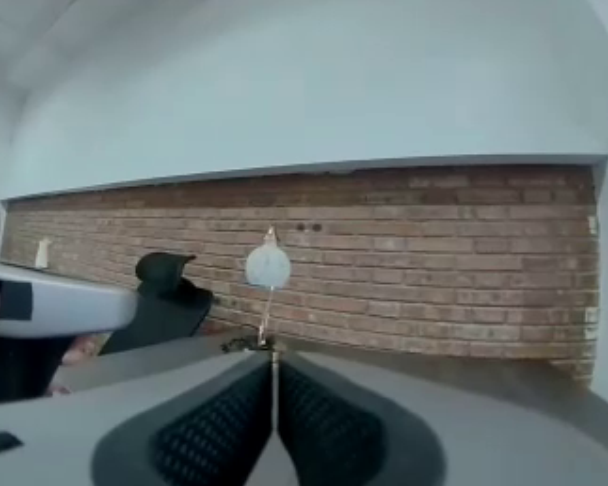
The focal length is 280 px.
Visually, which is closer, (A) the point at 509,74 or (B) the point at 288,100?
(A) the point at 509,74

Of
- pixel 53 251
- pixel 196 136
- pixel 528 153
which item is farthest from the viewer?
pixel 53 251

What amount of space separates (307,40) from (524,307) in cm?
134.1

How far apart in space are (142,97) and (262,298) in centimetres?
146.3

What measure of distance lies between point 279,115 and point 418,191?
2.048 ft

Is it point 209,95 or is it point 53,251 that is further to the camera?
point 53,251

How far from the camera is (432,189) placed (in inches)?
38.40

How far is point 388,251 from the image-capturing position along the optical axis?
3.322 feet

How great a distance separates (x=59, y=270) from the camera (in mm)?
1886

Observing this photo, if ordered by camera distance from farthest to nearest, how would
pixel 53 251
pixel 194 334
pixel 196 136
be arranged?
pixel 53 251 > pixel 196 136 > pixel 194 334

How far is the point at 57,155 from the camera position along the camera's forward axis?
75.03 inches

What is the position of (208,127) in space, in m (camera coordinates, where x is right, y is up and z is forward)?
(-0.453, 0.549, 1.224)

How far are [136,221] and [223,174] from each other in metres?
0.744

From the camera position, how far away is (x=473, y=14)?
0.816 metres

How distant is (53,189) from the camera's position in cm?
185.2

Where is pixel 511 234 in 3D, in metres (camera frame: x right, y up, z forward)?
(0.703, 0.014, 0.865)

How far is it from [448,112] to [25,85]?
17.052ft

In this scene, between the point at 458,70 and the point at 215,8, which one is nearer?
the point at 458,70

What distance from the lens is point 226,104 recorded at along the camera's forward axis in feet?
3.926

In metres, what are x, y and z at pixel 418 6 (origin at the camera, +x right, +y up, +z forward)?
(0.497, 0.943, 0.897)

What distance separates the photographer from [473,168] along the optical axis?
926mm

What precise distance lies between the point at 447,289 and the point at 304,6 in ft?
4.537

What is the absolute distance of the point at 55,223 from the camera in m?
1.990
